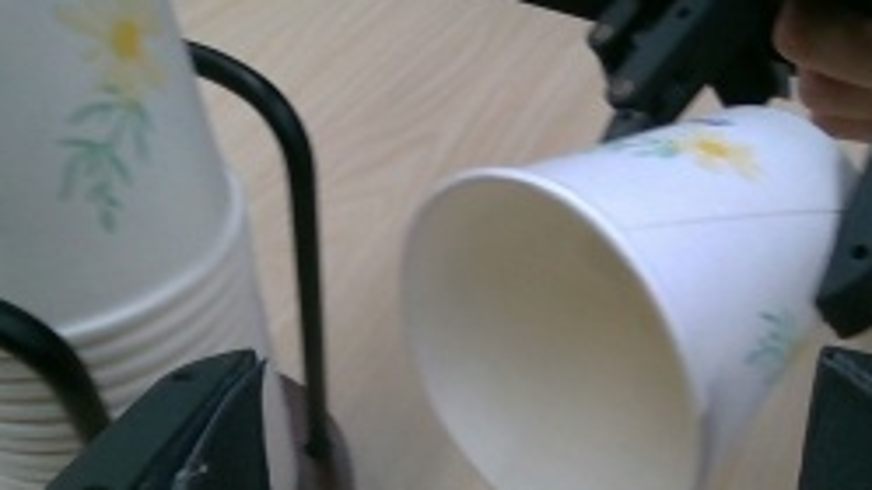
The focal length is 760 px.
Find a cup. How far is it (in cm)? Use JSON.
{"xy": [593, 404], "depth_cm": 15.8}
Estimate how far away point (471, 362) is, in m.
0.158
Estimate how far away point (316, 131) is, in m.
0.391
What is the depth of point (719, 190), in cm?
12.7
